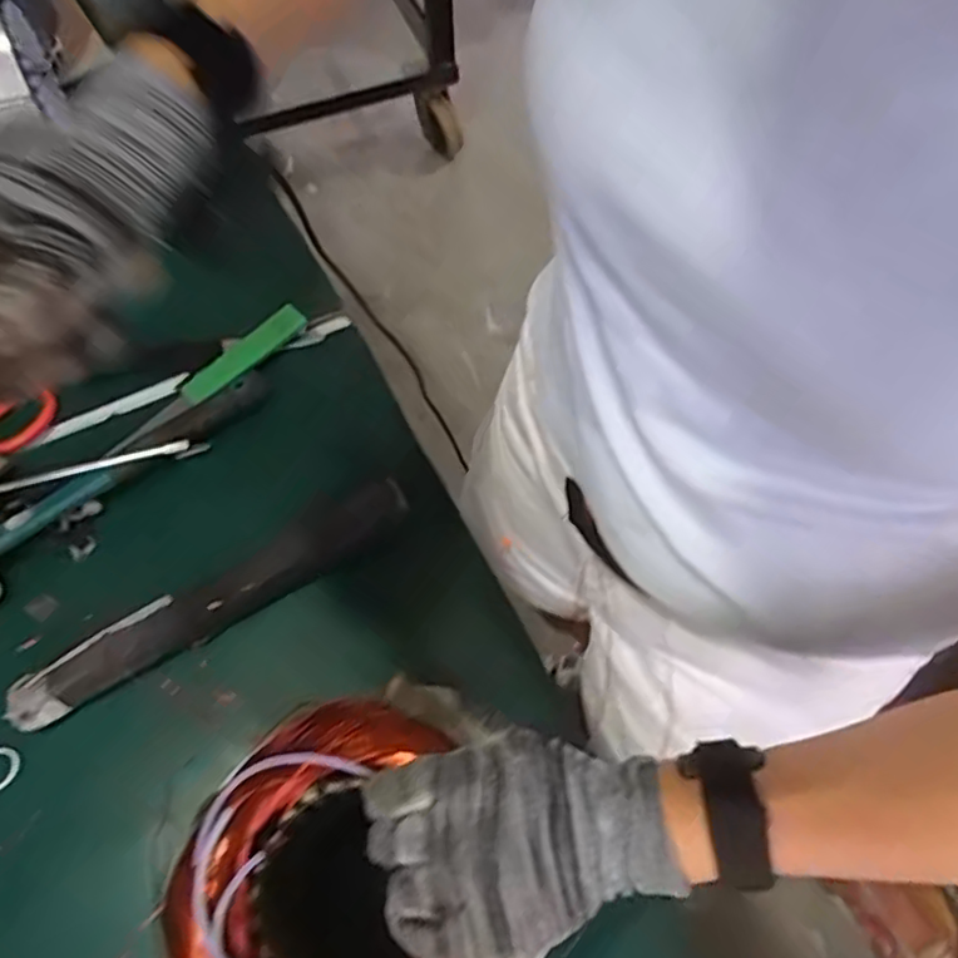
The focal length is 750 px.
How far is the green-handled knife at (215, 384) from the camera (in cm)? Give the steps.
Edges: (108, 455), (301, 312)
Real size parallel to the image plane ≈ 19.6 cm
Size in the image = √((301 − 108)² + (455 − 312)²) = 240 px
Depth = focal length × real size ÷ size in the image = 750 × 19.6 ÷ 240 = 61.3 cm
